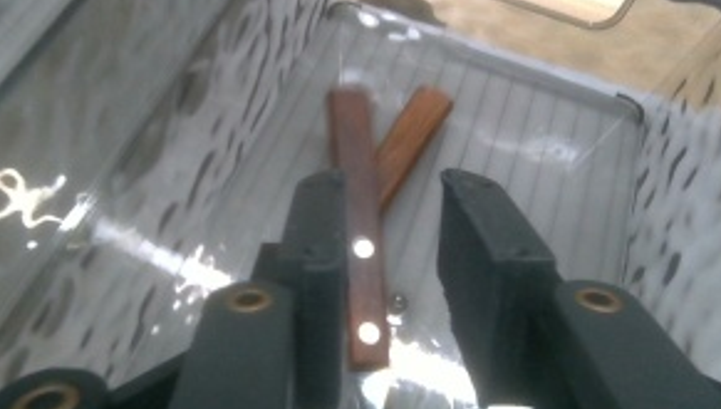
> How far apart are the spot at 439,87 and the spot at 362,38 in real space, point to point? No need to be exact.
42 mm
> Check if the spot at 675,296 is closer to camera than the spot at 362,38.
Yes
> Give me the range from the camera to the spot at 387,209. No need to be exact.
202 mm
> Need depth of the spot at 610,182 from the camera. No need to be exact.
222 mm
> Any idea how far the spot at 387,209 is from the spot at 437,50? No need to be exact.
84 mm
